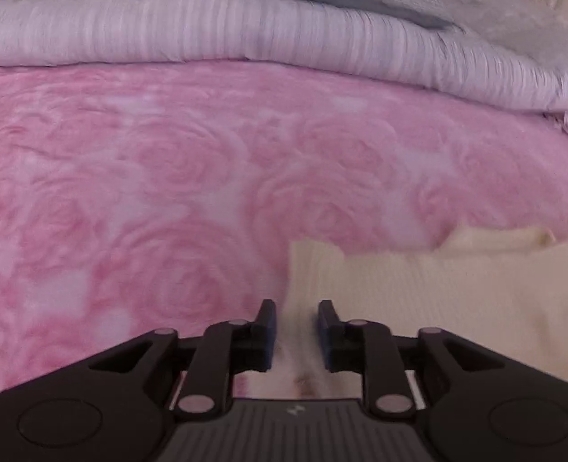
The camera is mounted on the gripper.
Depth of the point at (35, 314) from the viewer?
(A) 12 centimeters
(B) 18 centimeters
(B) 18 centimeters
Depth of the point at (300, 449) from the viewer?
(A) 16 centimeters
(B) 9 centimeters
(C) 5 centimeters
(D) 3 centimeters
(C) 5 centimeters
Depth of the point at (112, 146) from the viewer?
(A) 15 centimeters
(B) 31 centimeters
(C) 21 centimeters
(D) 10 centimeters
(B) 31 centimeters
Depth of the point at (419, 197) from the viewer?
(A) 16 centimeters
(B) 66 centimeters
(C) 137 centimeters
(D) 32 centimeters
(D) 32 centimeters
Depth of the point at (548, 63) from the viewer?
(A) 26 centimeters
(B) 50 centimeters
(B) 50 centimeters
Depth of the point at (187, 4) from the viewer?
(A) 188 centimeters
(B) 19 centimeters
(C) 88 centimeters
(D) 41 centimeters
(D) 41 centimeters
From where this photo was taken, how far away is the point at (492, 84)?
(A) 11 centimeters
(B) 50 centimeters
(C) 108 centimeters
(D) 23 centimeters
(B) 50 centimeters
